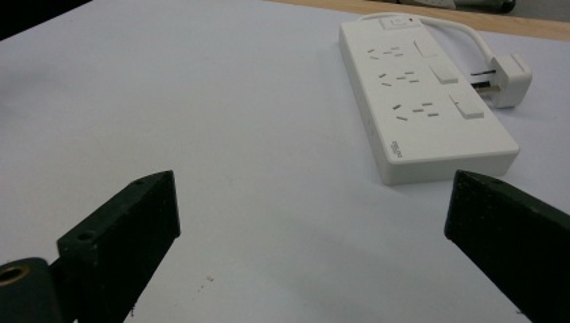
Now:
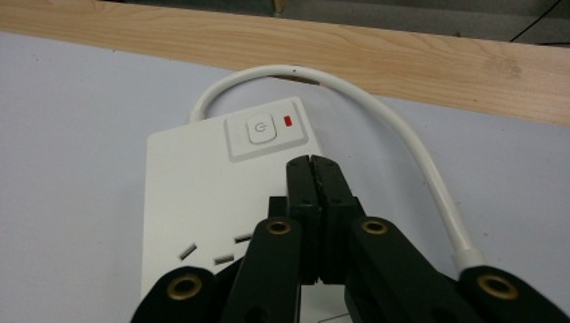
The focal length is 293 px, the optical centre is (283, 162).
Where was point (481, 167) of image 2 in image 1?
[504, 51]
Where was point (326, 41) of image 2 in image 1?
[417, 13]
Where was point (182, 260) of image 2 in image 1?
[369, 52]
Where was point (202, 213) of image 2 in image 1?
[375, 42]
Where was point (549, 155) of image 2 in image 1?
[540, 49]
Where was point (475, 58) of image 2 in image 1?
[510, 24]
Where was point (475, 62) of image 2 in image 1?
[509, 26]
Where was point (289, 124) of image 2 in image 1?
[411, 20]
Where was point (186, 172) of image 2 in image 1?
[364, 32]
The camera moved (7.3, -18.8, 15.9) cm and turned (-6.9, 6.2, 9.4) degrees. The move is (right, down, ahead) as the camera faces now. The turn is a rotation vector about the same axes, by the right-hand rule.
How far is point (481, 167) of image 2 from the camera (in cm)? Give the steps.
Match in image 1: (504, 51)
Lens distortion: small
Corrected for the turn = (504, 51) rotated by (6.9, -6.2, -9.4) degrees = (446, -14)
Disparity in y = -14 - 167 = -181 px
Pixels from centre = -14 - 162 = -176 px
Depth = (focal length × move down - pixels from centre × move ahead) / disparity = (293 × (-18.8) - (-176) × 15.9) / (-181) = (-5508.4 - (-2798.4)) / (-181) = -2710 / (-181) = 15.0 cm
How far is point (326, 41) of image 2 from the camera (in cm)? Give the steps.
Match in image 1: (417, 13)
Lens distortion: small
Corrected for the turn = (417, 13) rotated by (6.9, -6.2, -9.4) degrees = (359, -46)
Disparity in y = -46 - 41 = -87 px
Pixels from centre = -46 - 162 = -208 px
Depth = (focal length × move down - pixels from centre × move ahead) / disparity = (293 × (-18.8) - (-208) × 15.9) / (-87) = (-5508.4 - (-3307.2)) / (-87) = -2201.2 / (-87) = 25.3 cm
